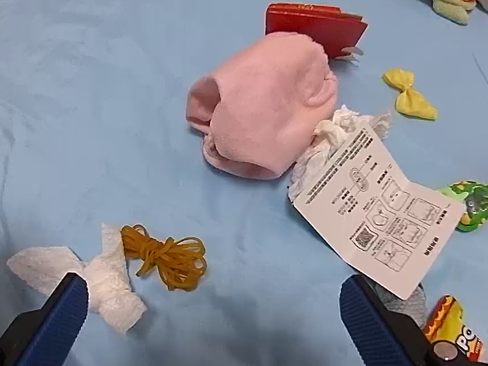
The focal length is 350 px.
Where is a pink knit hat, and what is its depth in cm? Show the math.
Position in the image: (257, 110)
Endpoints: (232, 56), (299, 154)
Apparent size = sqrt((299 - 232)**2 + (154 - 56)**2) = 119 px
Physical size ~ 8.8 cm
Depth = focal length * physical size / apparent size = 350 * 8.8 / 119 = 25.9 cm
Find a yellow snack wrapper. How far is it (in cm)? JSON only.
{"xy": [446, 321], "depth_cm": 20.7}
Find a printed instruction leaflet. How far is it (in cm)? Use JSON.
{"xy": [389, 226], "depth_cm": 24.9}
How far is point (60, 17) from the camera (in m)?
0.43
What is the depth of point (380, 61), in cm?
33.3
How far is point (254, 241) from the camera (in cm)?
26.5
